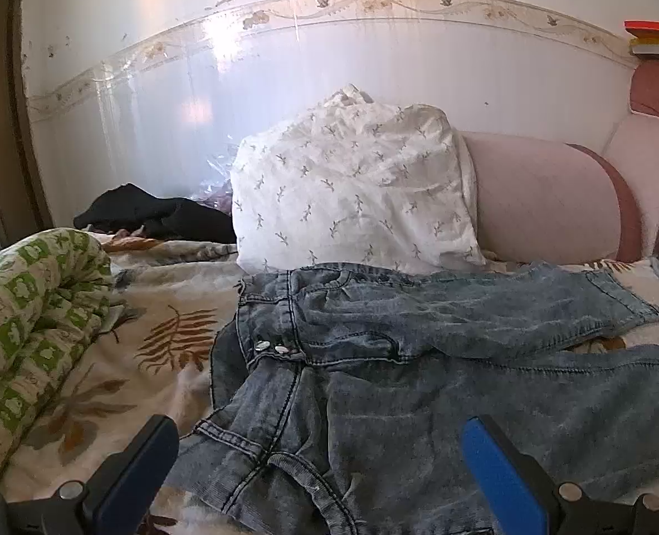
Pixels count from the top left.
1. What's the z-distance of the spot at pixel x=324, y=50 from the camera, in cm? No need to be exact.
71
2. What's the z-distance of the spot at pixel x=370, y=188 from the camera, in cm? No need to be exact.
47
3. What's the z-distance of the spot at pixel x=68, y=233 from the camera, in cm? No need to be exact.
37
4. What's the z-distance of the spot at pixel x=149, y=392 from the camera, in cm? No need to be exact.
30
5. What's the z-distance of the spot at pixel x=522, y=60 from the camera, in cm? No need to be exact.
65
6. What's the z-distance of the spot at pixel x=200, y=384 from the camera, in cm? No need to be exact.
30
